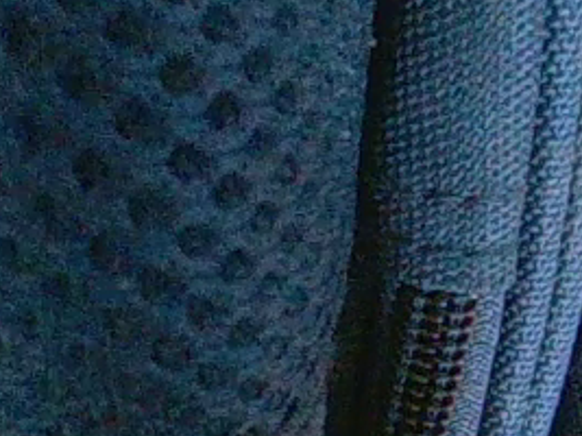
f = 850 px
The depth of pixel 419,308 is eight centimetres.
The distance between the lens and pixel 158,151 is six centimetres.
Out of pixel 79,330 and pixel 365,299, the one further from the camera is pixel 365,299.
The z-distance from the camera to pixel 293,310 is seven centimetres.
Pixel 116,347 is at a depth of six centimetres.
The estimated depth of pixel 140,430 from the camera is six centimetres.
